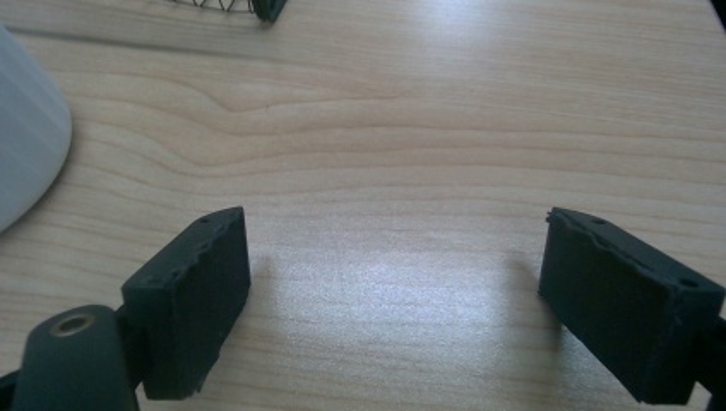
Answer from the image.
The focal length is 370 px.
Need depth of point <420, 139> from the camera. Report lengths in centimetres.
Roughly 13.0 centimetres
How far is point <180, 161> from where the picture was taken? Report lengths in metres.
Roughly 0.127 metres
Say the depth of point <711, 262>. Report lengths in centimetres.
Roughly 10.7 centimetres
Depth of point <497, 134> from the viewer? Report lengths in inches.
Roughly 5.1 inches
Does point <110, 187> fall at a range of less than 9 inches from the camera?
Yes
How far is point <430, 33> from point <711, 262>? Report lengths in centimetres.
Roughly 12.5 centimetres
